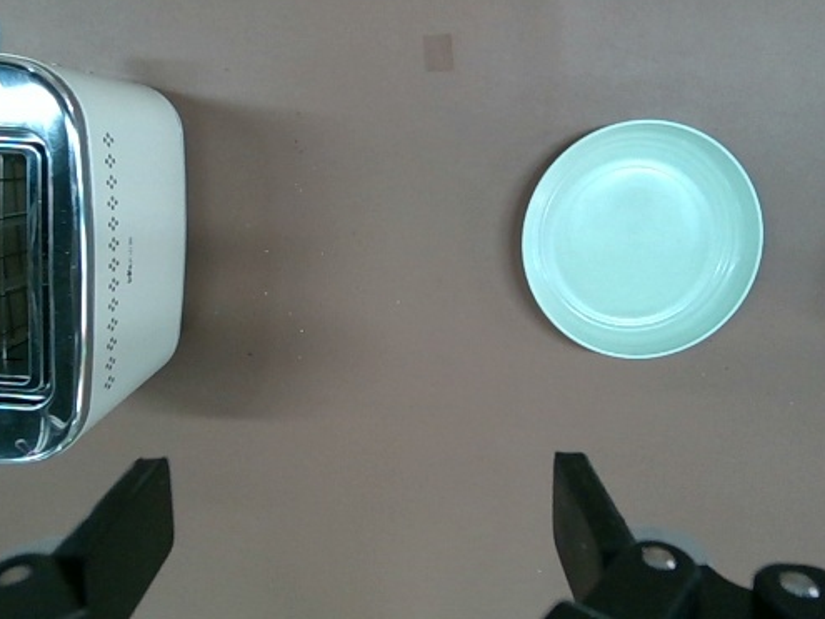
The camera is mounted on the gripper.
Looking at this shot, is the toaster @ (119, 262) on the left side of the fingertips? (Y/N)
Y
Which vertical direction in the image should the gripper move in to avoid contact with the toaster @ (119, 262)?
down
